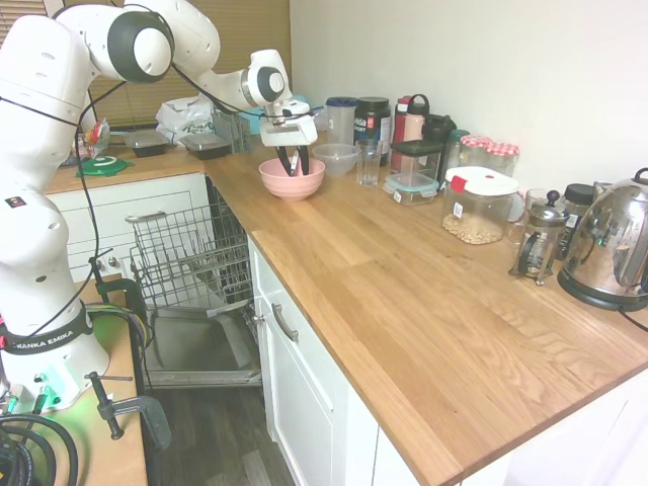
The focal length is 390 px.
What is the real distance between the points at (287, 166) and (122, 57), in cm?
63.3
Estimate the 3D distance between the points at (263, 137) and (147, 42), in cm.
58.3
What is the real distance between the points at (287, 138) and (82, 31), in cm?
57.6
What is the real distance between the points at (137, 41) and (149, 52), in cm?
2.2
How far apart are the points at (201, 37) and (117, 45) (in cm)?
19.7
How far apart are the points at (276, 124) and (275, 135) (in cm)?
5.0
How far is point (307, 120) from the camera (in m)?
1.044
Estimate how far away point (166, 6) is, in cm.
66.6
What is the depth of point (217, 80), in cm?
96.0
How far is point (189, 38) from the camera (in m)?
0.720
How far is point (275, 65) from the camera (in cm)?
100.1
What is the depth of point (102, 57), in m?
0.598
